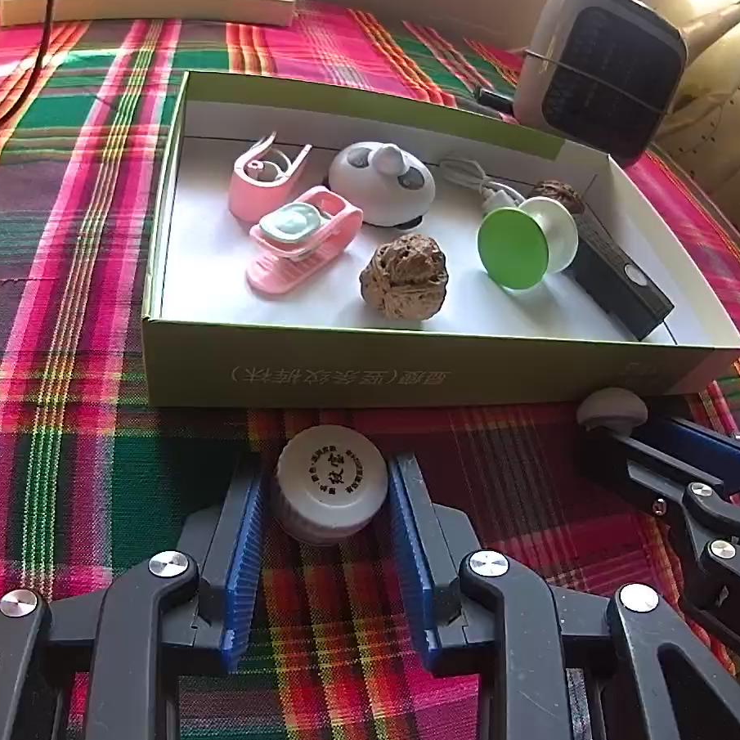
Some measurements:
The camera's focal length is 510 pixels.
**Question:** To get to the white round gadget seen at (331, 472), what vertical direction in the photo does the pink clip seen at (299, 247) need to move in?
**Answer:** down

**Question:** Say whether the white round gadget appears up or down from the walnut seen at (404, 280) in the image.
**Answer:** down

